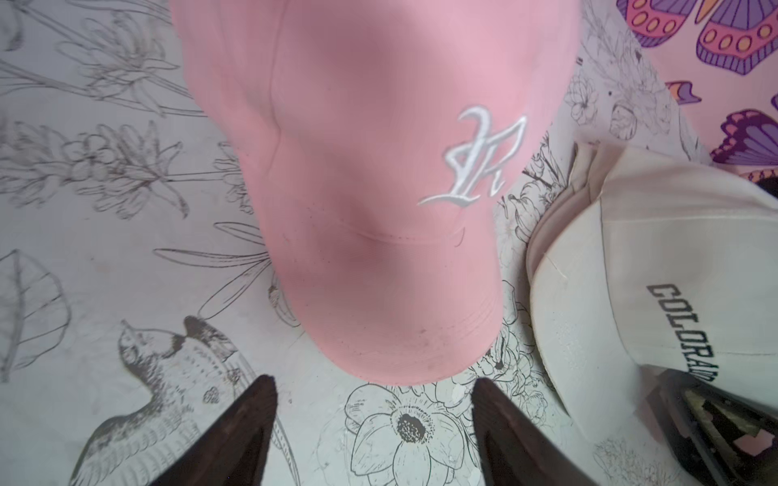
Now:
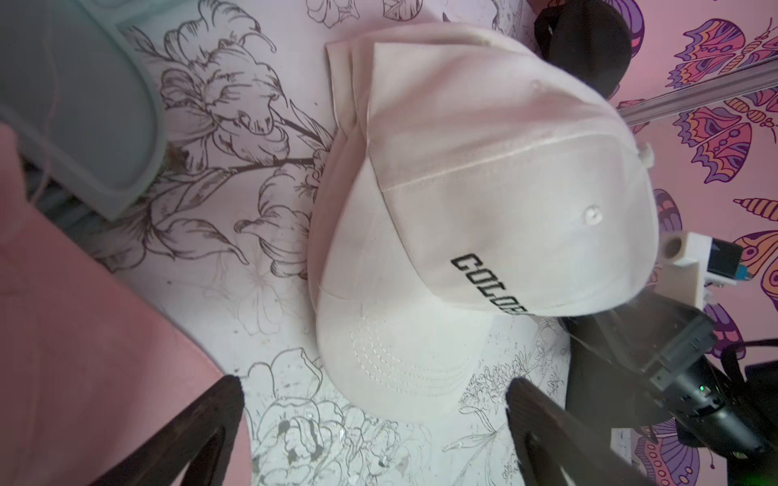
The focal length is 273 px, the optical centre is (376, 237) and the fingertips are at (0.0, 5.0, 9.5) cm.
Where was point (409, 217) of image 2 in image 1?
[620, 246]
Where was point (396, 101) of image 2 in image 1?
[634, 175]
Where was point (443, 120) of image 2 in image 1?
[673, 190]
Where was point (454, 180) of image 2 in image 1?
[675, 224]
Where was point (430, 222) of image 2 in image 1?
[640, 254]
